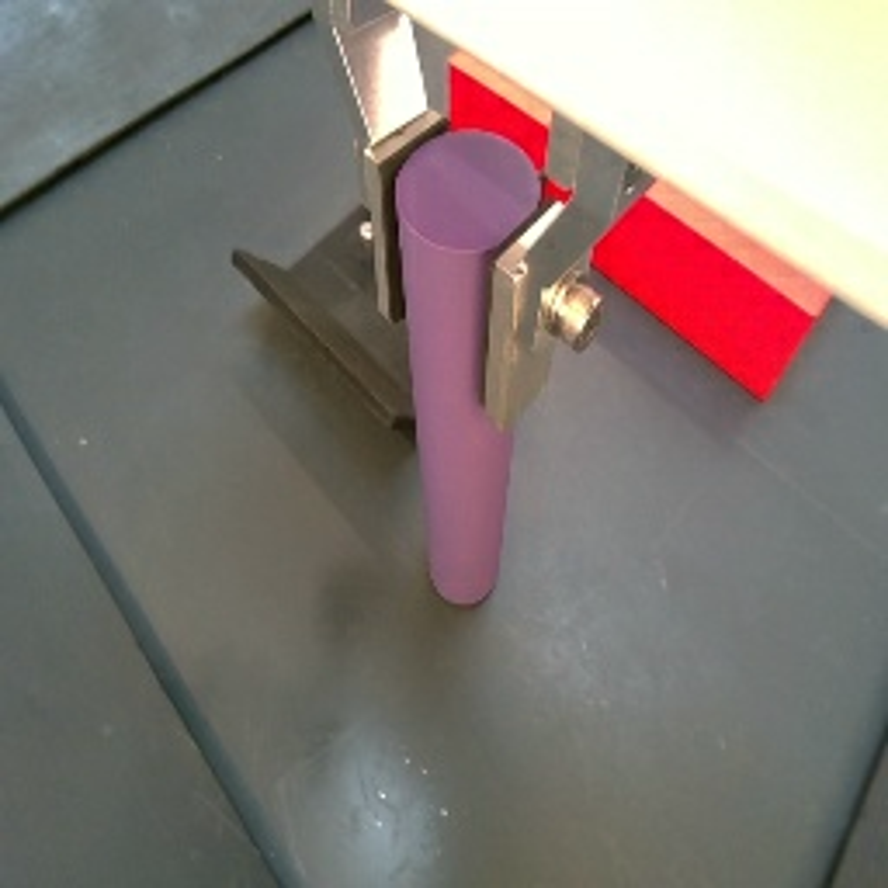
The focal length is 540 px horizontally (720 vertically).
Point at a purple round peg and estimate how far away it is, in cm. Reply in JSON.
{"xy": [459, 195], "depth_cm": 12.2}
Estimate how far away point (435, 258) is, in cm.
11.8
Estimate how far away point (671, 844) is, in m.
0.20
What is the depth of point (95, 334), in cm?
30.7
